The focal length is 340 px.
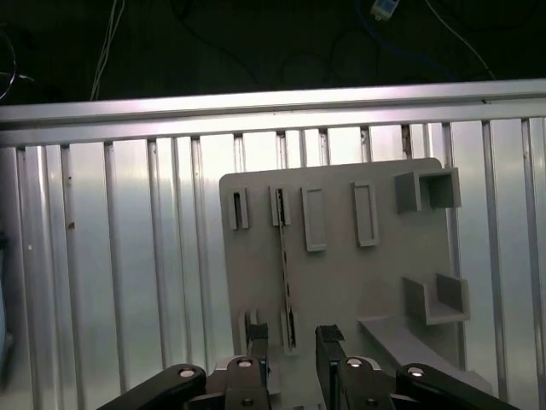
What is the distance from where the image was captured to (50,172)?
308 millimetres

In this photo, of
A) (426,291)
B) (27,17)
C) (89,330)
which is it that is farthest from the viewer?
(27,17)

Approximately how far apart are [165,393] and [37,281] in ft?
0.932

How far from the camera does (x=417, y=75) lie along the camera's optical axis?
46.07 inches

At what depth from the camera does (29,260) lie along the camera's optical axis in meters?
0.307

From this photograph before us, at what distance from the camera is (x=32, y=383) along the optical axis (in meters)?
0.305

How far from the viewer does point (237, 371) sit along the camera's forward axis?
0.334 feet

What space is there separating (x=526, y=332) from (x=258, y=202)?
28.9cm

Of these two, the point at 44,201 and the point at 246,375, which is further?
the point at 44,201

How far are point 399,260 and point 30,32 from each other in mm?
1403

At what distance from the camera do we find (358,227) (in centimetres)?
30.2

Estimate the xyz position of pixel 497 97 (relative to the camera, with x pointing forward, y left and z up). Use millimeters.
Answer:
(326, -220, 109)

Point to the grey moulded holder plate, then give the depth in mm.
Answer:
(358,282), 309 mm

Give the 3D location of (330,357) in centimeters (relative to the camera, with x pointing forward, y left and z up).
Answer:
(12.1, -2.1, -5.3)

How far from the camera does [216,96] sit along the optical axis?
0.313 m

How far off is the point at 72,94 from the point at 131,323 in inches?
43.13

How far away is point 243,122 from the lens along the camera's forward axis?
0.315 m

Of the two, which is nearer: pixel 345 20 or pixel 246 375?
pixel 246 375

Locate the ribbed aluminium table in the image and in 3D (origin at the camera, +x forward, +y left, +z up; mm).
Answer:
[129,255], at (309, 132, -43)
